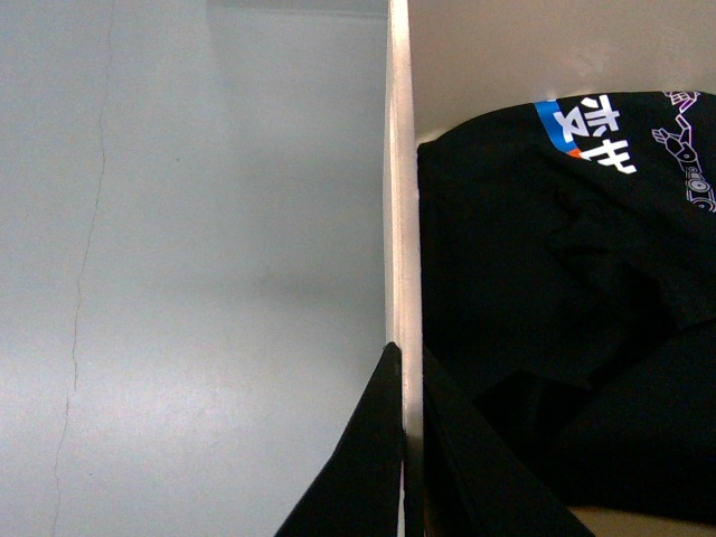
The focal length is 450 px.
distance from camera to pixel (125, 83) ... 32 cm
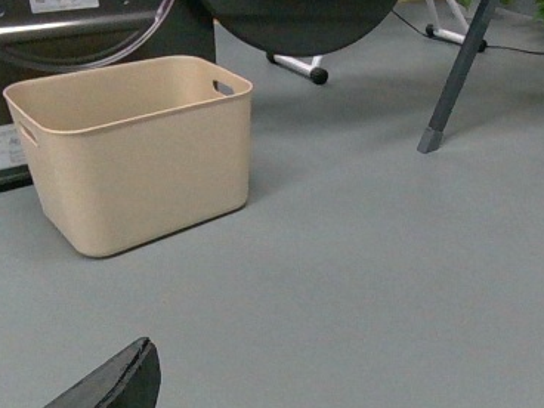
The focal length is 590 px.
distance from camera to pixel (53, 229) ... 113 cm
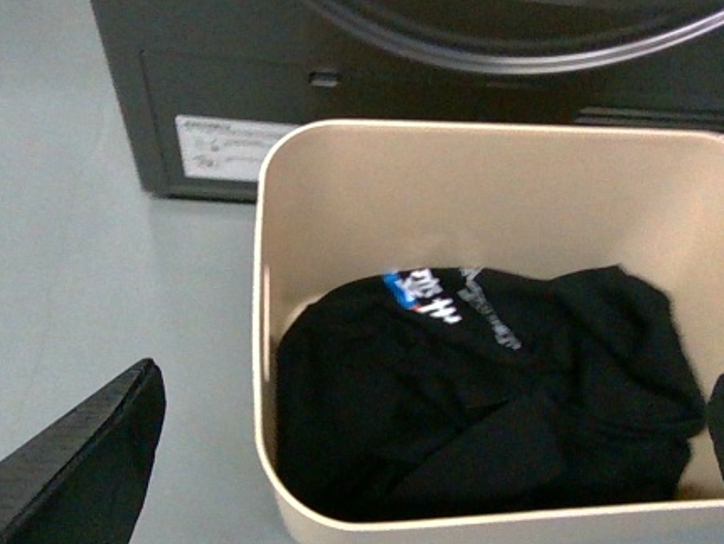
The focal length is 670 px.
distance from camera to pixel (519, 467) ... 47 cm
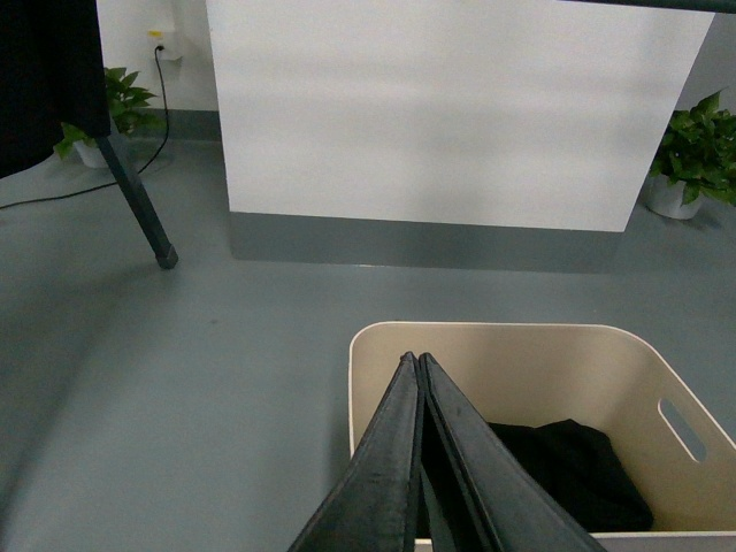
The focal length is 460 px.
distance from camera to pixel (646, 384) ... 52 cm
